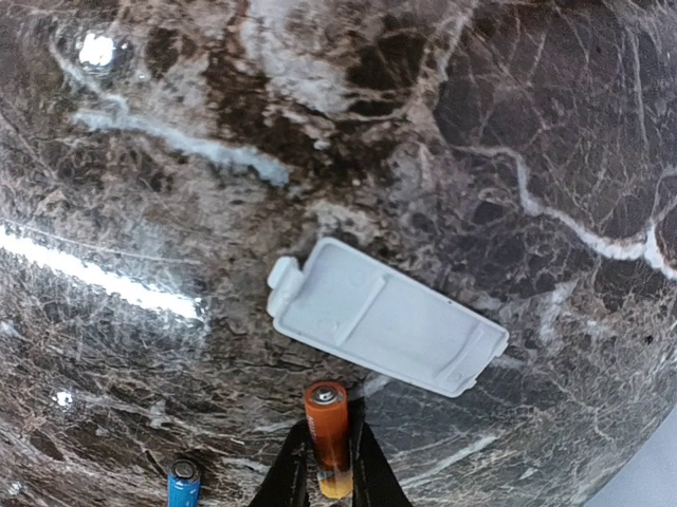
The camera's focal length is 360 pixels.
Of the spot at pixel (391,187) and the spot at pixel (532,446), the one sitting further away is the spot at pixel (532,446).
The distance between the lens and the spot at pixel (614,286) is 8.5cm.
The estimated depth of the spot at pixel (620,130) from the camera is 6.7cm.
